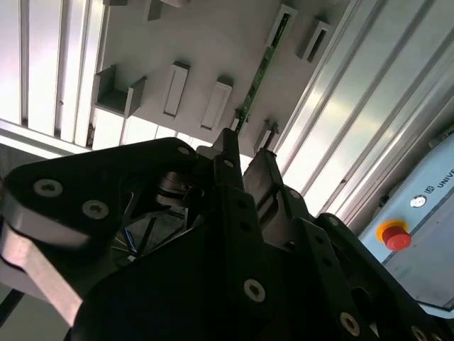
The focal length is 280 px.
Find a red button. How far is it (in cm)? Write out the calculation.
Position in the image: (396, 238)
Edge pixels: (387, 247), (405, 229)
Size in pixels = √((405 − 387)² + (247 − 229)²) = 25 px
Actual size ≈ 2.9 cm
Depth = focal length × actual size / size in pixels = 280 × 2.9 / 25 = 32.5 cm
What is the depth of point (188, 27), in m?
0.268
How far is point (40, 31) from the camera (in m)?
0.284
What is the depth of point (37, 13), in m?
0.275
